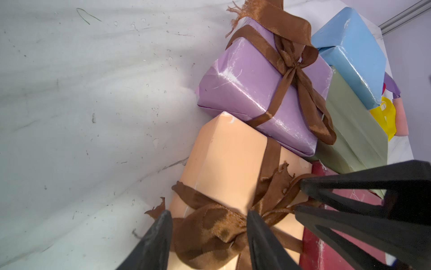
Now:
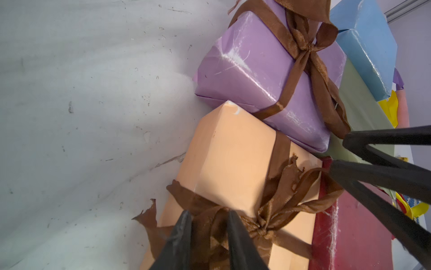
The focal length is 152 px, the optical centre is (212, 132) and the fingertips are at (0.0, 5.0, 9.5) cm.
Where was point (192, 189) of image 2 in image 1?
[193, 187]
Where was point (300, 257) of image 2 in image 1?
[291, 251]
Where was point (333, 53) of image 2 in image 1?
[319, 69]
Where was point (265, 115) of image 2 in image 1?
[257, 123]
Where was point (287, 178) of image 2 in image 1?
[278, 182]
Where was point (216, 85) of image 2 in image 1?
[214, 97]
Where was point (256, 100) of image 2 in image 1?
[248, 110]
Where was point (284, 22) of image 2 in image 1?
[273, 44]
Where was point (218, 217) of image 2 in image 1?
[210, 214]
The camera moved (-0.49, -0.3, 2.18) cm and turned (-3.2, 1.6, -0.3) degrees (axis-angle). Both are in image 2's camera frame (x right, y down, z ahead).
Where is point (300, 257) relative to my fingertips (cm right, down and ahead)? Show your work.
Match in image 1: (291, 251)
Lens distortion: small
Corrected for the turn = (291, 251) rotated by (3.2, -1.6, 0.3) degrees = (282, 237)
Shift in y = 237 - 257 = -20 px
Pixels from centre = 237 - 132 = 105 px
Depth = (focal length · move down - pixels from centre · move ahead) / shift = (152 · (-0.3) - 105 · 2.18) / (-20) = (-45.6 - 228.9) / (-20) = -274.5 / (-20) = 13.7 cm
Right of the camera ≈ 8.0 cm
Down from the camera ≈ 10.5 cm
From the fingertips = (right, down, depth) - fingertips = (8.0, 10.5, 13.7) - (0.0, 5.0, 9.5) = (8.0, 5.5, 4.2) cm
If I closed now, would that point be between the fingertips? no
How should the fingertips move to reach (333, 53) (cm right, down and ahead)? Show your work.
Match in image 1: (319, 69)
Lens distortion: small
Corrected for the turn = (319, 69) rotated by (3.2, -1.6, 0.3) degrees = (316, 61)
Shift in x = 316 - 333 = -17 px
Pixels from centre = 316 - 212 = 104 px
Depth = (focal length · move right - pixels from centre · move ahead) / shift = (152 · (-0.49) - 104 · 2.18) / (-17) = (-74.48 - 226.72) / (-17) = -301.2 / (-17) = 17.7 cm
Right of the camera ≈ 14.2 cm
Down from the camera ≈ -8.7 cm
From the fingertips = (right, down, depth) - fingertips = (14.2, -8.7, 17.7) - (0.0, 5.0, 9.5) = (14.2, -13.7, 8.2) cm
If I closed now, would that point be between the fingertips? no
